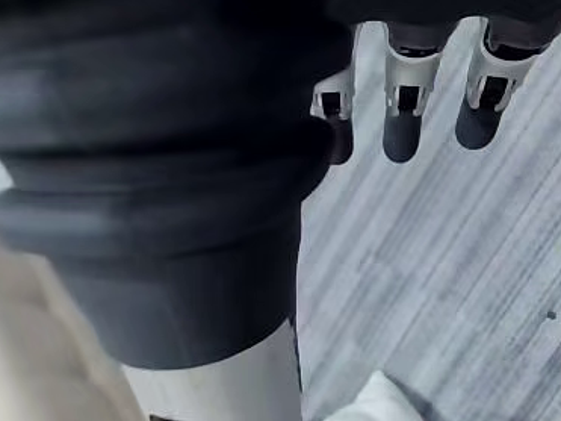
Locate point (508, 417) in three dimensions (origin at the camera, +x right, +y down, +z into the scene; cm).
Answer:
(27.4, 24.9, 49.9)

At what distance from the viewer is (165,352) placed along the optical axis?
0.064 m

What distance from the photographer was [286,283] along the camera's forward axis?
0.070m

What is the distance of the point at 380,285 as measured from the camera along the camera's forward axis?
664 mm

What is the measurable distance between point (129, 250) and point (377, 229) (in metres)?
0.661

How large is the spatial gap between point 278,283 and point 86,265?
2.5 centimetres

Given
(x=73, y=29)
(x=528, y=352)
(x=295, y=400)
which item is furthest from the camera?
(x=528, y=352)

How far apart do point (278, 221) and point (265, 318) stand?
15mm

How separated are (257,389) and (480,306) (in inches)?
22.31

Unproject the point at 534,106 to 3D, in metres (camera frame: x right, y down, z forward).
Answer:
(0.341, -0.140, 0.589)

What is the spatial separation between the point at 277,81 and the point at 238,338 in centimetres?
3.4

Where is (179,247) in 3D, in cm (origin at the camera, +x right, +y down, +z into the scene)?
(-1.2, 0.5, 5.7)

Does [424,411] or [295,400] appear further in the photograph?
[424,411]

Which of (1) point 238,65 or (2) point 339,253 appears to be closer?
(1) point 238,65

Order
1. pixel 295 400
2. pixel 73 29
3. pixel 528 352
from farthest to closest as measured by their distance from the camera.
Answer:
pixel 528 352, pixel 295 400, pixel 73 29

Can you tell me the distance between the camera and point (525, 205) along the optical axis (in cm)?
56.0

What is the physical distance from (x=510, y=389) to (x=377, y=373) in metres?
0.182

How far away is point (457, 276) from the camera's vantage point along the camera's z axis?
1.943 ft

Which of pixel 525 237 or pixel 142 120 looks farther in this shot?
pixel 525 237

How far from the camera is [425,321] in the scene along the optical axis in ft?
1.969

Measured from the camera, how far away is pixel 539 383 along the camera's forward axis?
49.2cm

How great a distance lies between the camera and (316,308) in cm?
72.9

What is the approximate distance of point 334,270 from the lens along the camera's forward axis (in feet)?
2.380
